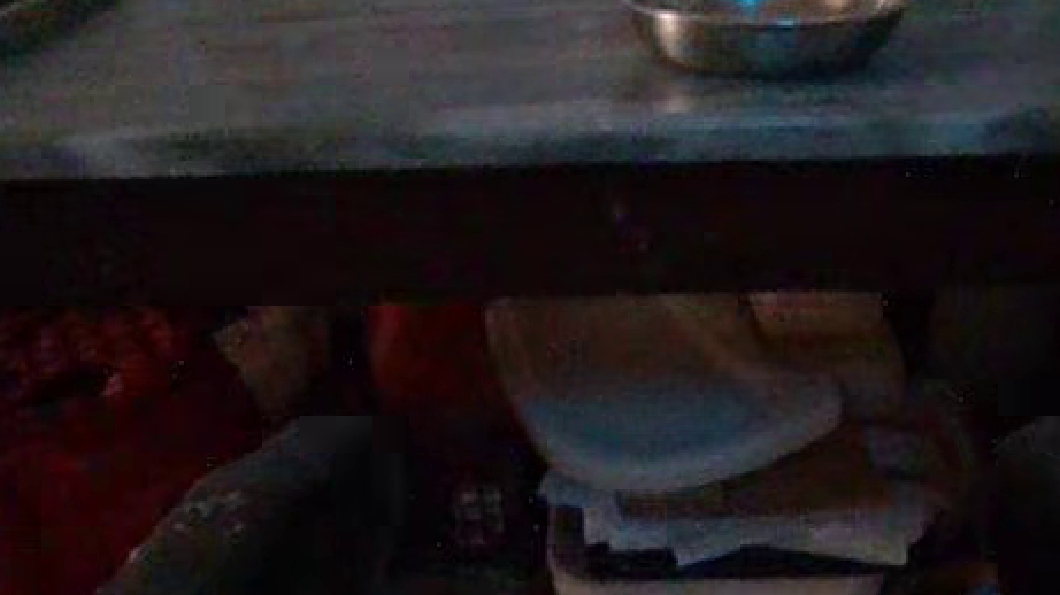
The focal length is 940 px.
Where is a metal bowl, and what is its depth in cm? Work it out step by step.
Pixel: (688, 26)
Opposite edges: (633, 17), (900, 17)
Apparent span = 900 - 633 = 267 px
Physical span ≈ 12.2 cm
Depth = focal length × physical span / apparent span = 940 × 12.2 / 267 = 43.0 cm
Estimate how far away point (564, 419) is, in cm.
89.1
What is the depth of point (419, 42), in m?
0.503
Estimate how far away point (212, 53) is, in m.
0.495
